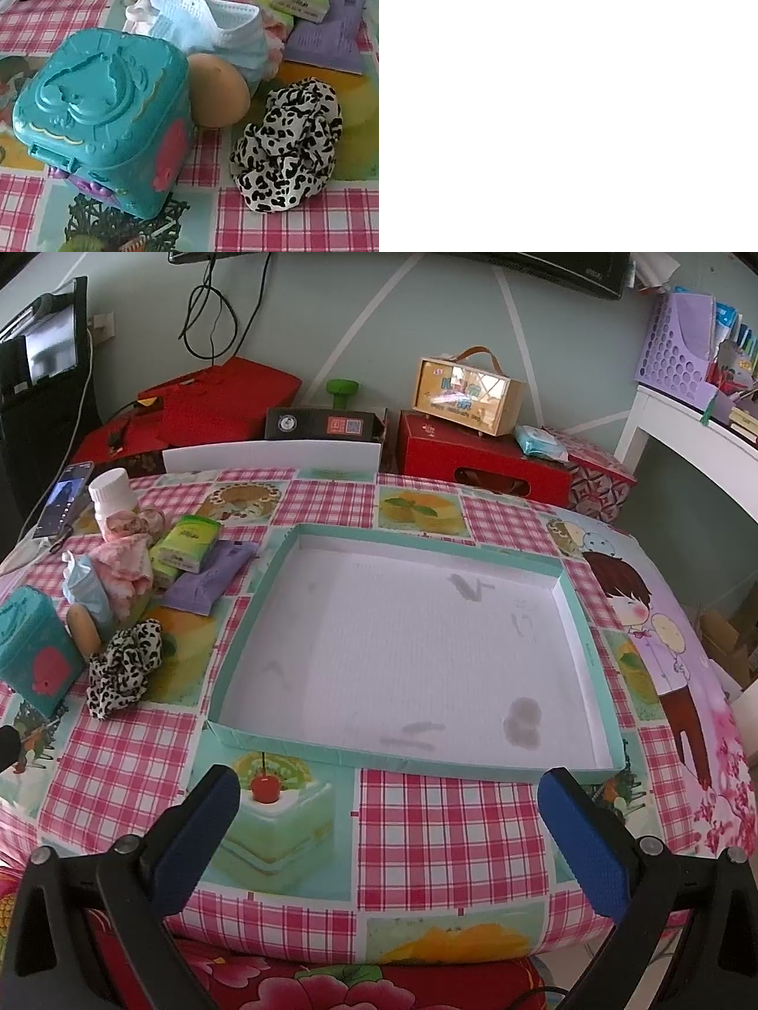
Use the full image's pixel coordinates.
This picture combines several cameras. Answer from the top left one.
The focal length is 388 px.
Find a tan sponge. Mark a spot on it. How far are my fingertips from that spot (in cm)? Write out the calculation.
Where the fingertips would meet: pixel (213, 251), depth ~ 13.1 cm
Tan sponge: pixel (219, 90), depth ~ 22.5 cm
Ahead = object depth - fingertip depth = 22.5 - 13.1 = 9.4 cm
Right of the fingertips ~ 0.3 cm
Down from the fingertips ~ -7.0 cm
Distance = sqrt(ahead**2 + right**2 + down**2) = sqrt(9.4**2 + 0.3**2 + (-7.0)**2) = 11.7 cm
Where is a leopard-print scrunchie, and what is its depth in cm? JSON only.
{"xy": [288, 151], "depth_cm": 21.8}
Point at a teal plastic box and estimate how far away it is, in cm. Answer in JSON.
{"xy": [105, 120], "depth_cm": 16.9}
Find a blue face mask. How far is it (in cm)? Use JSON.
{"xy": [216, 26], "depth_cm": 20.0}
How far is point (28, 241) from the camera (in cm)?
22.9
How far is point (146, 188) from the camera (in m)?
0.200
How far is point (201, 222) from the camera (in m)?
0.233
